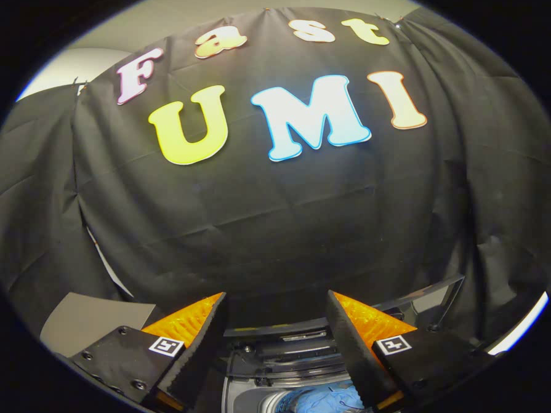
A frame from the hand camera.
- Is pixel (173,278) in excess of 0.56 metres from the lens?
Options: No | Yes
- Yes
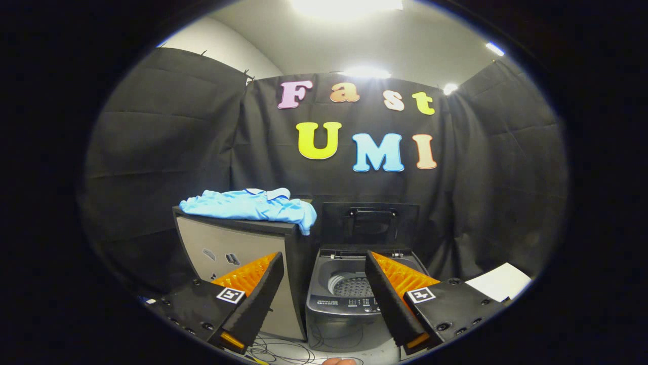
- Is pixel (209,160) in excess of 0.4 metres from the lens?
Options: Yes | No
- Yes
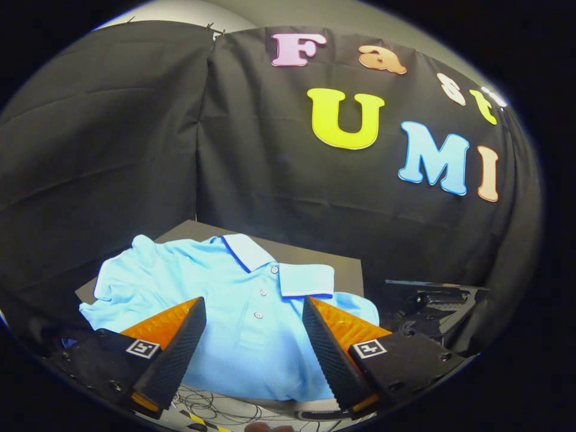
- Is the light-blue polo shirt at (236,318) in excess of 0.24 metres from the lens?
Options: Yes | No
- No
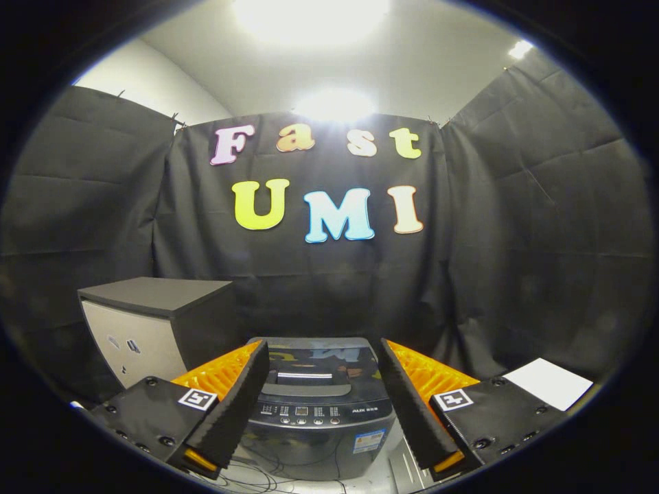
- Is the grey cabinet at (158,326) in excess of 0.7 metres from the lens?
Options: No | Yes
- No
